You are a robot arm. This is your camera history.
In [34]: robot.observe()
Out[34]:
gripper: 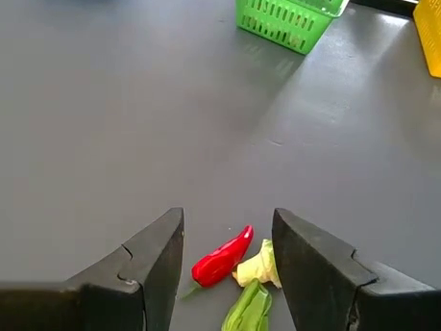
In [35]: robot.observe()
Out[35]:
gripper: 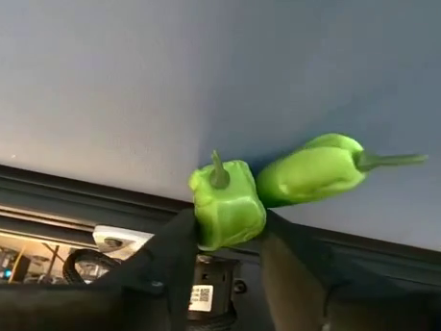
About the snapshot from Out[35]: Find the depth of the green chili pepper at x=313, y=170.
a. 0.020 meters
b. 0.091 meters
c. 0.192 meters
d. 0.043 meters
b

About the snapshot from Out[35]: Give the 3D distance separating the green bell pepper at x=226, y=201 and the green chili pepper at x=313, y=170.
0.027 meters.

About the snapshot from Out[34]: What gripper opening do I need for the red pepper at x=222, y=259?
0.015 meters.

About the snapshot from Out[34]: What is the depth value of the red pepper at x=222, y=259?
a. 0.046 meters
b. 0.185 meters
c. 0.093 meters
b

